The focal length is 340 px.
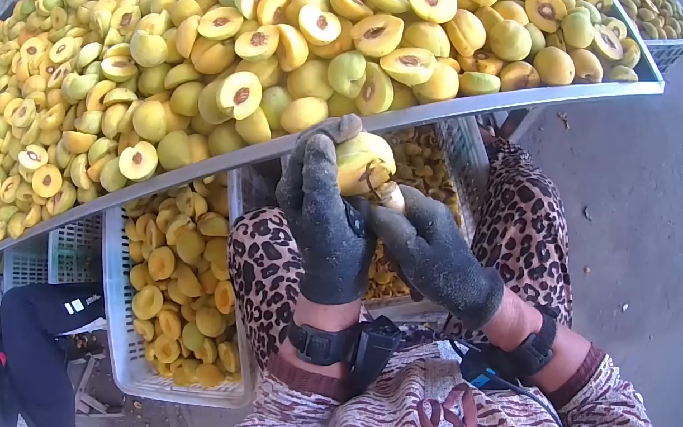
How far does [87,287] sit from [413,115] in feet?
2.934

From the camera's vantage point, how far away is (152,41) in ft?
1.340

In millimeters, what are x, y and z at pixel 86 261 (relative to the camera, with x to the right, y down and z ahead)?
(-799, 142, 857)

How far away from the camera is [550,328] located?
0.252 meters

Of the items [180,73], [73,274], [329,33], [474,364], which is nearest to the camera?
[474,364]

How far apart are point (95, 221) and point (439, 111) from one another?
1.023 m

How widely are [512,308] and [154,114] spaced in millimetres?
502

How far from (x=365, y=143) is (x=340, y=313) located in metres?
0.148

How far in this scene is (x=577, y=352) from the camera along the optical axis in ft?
0.785

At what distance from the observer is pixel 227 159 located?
0.452 metres

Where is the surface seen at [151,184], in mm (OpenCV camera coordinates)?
(-284, -46, 459)

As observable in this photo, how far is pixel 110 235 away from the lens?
25.81 inches

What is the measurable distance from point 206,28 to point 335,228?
351 millimetres

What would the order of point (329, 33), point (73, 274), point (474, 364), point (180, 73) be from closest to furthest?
point (474, 364), point (329, 33), point (180, 73), point (73, 274)

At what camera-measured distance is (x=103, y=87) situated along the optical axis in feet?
1.443

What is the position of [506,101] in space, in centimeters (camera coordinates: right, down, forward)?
(21.7, -14.6, 39.4)

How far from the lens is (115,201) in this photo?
1.530 feet

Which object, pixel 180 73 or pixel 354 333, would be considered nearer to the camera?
pixel 354 333

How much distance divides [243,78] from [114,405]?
110.0cm

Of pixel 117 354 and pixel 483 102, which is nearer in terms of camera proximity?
pixel 483 102

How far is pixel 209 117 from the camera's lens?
0.438 metres

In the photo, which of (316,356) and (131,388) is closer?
(316,356)

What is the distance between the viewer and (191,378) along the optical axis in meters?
0.627
